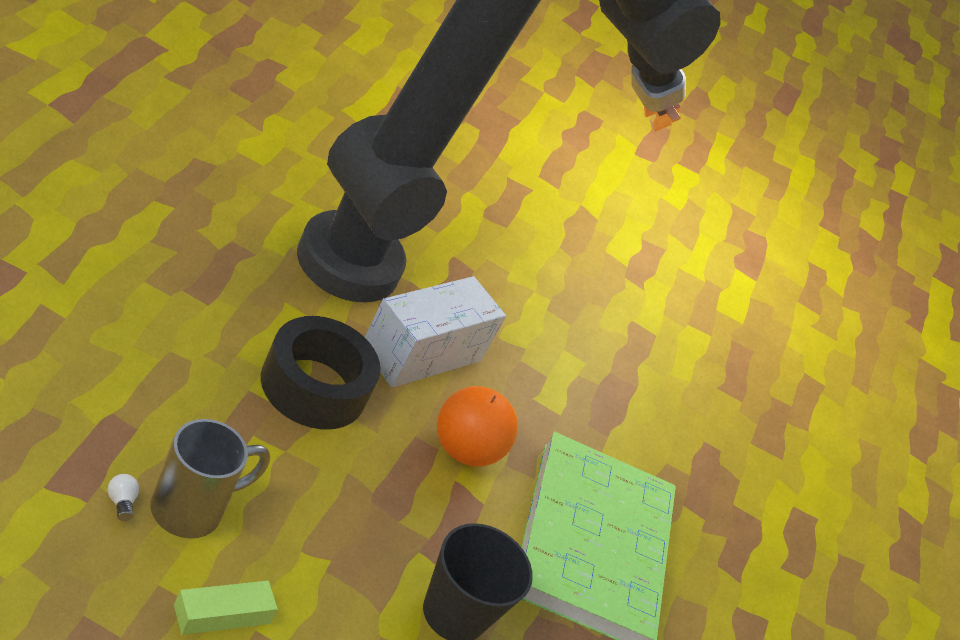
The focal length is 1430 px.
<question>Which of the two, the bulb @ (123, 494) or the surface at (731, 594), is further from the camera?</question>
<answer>The surface at (731, 594).</answer>
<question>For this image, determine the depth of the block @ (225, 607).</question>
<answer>Roughly 1.24 metres.</answer>
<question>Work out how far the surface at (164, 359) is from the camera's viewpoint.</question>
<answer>Roughly 1.44 metres.</answer>
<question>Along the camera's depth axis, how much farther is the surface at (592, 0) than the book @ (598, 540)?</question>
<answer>Roughly 0.88 metres.</answer>
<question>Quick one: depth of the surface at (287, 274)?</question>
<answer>Roughly 1.60 metres.</answer>
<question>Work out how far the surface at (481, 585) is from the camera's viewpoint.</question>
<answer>Roughly 1.37 metres.</answer>
